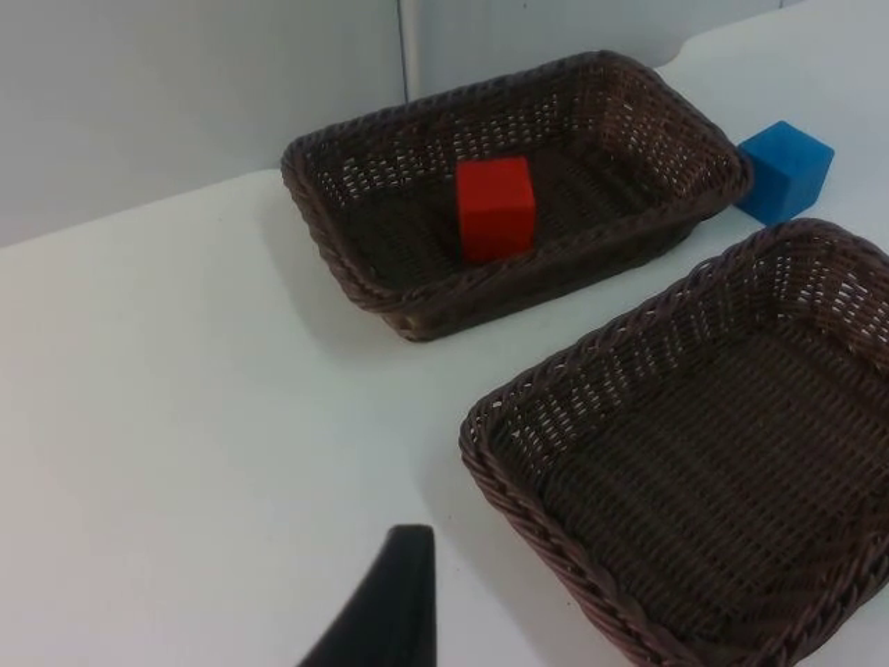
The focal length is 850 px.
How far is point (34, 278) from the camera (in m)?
0.630
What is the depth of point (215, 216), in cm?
66.9
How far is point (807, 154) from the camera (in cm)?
61.7
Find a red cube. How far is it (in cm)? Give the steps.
Position in the image: (495, 193)
Edges: (460, 213), (533, 206)
Span in the image = √((533 − 460)² + (213 − 206)²) = 73 px
Actual span ≈ 4.9 cm
Distance = focal length × actual span ÷ span in the image = 850 × 4.9 ÷ 73 = 57.1 cm
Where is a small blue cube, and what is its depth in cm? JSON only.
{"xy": [792, 163], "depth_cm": 61.1}
